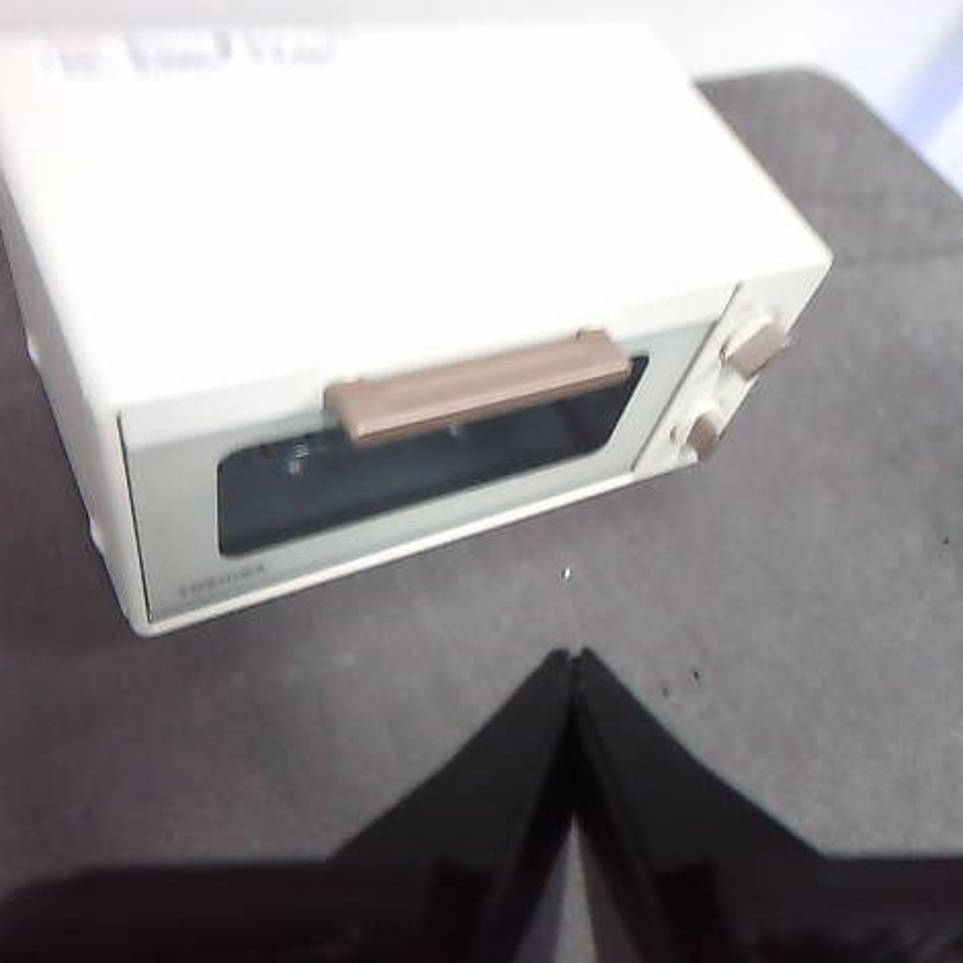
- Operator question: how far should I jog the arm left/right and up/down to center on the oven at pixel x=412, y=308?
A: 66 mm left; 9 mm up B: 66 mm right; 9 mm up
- A
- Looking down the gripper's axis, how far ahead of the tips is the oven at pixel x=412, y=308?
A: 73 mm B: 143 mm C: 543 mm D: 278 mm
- D
